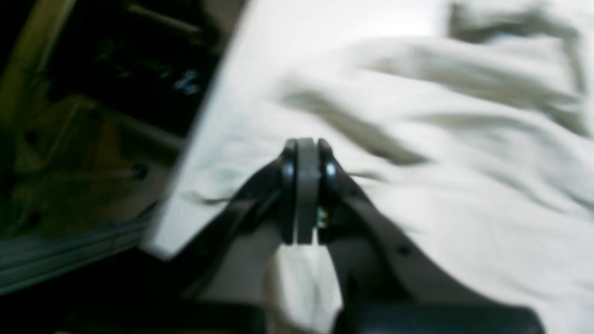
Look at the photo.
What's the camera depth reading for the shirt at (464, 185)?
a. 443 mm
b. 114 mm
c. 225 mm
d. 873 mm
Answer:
c. 225 mm
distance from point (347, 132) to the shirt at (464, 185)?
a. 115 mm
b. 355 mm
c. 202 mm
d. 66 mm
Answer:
a. 115 mm
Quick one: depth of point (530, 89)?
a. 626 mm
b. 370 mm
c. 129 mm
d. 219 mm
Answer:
d. 219 mm
